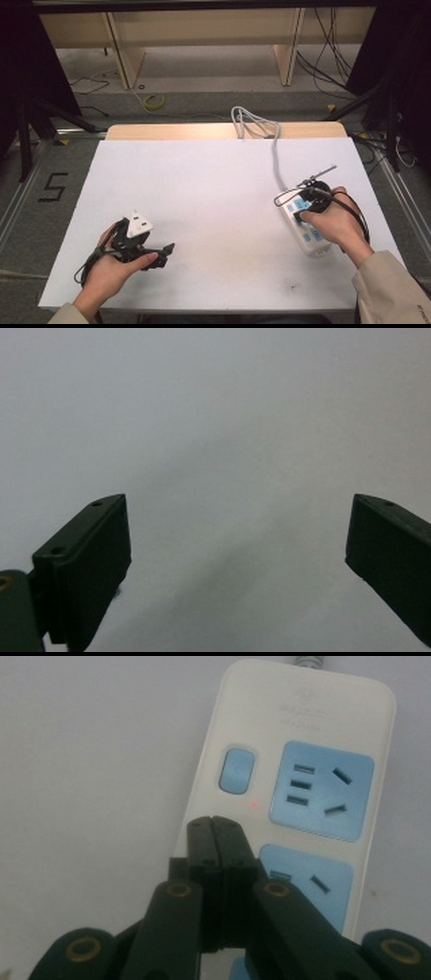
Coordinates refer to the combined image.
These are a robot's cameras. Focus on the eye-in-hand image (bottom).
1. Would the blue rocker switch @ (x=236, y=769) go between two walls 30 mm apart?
yes
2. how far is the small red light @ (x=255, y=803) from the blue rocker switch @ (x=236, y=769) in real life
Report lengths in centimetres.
Roughly 1.6 cm.
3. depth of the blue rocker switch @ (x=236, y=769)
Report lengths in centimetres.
About 12.0 cm from the camera.
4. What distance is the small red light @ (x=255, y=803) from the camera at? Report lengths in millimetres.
Depth: 117 mm.
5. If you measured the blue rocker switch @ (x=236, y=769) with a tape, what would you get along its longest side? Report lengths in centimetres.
Around 1.8 cm, longest side.
